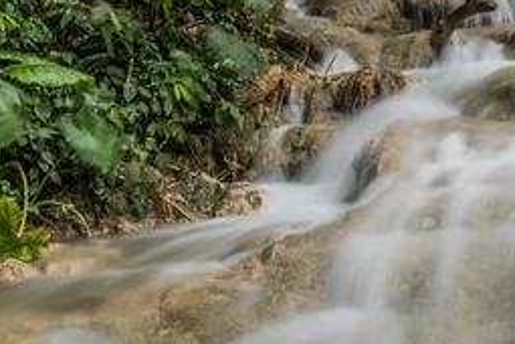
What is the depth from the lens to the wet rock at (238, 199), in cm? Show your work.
Edges: (214, 210), (263, 202)
Real size parallel to the image plane ≈ 34.6 cm
Size in pixels = √((263 − 214)² + (210 − 202)²) = 50 px
Focal length ≈ 700 px
Distance = focal length × real size / size in pixels = 700 × 34.6 / 50 = 484.4 cm
